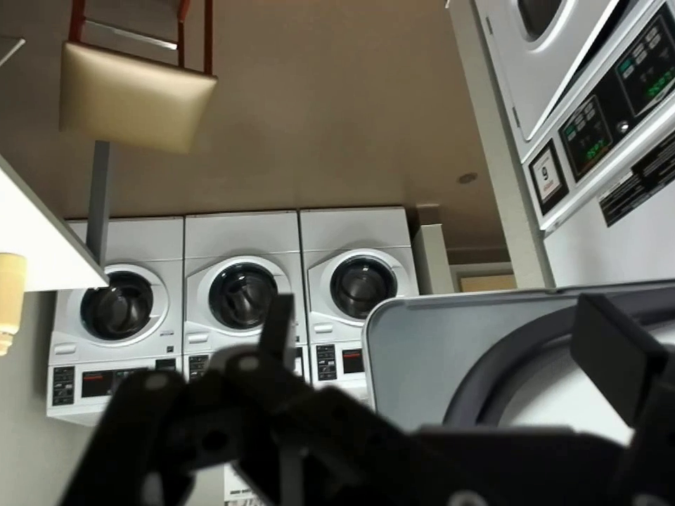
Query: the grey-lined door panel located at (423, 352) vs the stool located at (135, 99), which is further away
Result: When the grey-lined door panel located at (423, 352) and the stool located at (135, 99) are compared by camera distance, the farther is the stool.
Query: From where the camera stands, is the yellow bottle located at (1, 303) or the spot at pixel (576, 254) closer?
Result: Between the yellow bottle located at (1, 303) and the spot at pixel (576, 254), the one more in the foreground is the spot at pixel (576, 254).
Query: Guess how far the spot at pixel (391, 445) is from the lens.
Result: The distance between the lens and the spot at pixel (391, 445) is 0.08 meters.
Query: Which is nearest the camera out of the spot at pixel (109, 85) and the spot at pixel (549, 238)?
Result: The spot at pixel (109, 85) and the spot at pixel (549, 238) differ in depth, and the closer of them is the spot at pixel (549, 238).
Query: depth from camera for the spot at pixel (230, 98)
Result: The distance between the lens and the spot at pixel (230, 98) is 2.53 meters.
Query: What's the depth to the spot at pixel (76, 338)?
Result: From where the picture was taken, the spot at pixel (76, 338) is about 3.35 meters away.
